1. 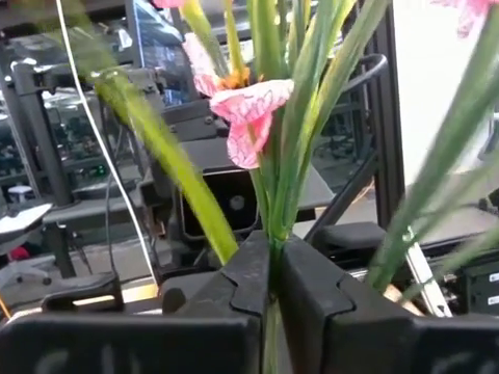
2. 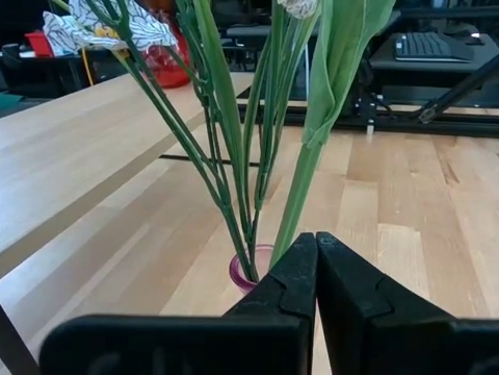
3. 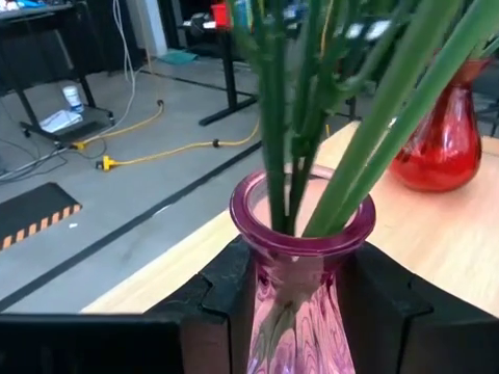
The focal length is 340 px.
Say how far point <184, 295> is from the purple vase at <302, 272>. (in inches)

around 1.4 inches

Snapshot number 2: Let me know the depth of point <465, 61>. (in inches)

around 31.5 inches

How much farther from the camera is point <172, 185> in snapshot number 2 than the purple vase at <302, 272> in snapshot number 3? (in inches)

17.1 inches

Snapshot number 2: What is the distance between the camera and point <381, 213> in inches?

around 16.4 inches

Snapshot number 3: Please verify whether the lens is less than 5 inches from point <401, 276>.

yes

